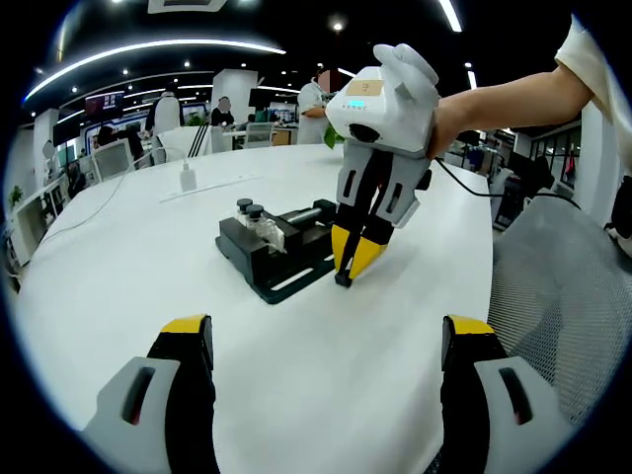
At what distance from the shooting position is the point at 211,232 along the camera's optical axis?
10.93 inches

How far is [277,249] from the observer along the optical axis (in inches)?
8.19

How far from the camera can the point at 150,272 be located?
0.185 metres

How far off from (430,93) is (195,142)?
47.88 inches

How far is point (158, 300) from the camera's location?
6.05 inches

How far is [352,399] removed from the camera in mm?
106

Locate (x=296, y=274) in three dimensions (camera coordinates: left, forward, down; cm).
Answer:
(2.8, 21.8, 4.6)

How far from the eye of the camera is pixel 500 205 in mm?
2126

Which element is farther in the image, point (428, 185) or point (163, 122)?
point (163, 122)

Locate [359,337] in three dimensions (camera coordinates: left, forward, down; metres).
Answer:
(-0.030, 0.155, 0.088)

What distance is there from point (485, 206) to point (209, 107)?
21.367 ft

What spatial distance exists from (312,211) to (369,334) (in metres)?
0.169

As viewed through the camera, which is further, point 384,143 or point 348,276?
point 348,276

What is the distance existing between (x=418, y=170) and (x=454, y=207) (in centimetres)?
43.2

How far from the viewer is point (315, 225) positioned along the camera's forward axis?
27.1cm

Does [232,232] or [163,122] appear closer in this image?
[232,232]

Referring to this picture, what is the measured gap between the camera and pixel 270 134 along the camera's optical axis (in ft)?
10.246

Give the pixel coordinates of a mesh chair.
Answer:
(553, 286)
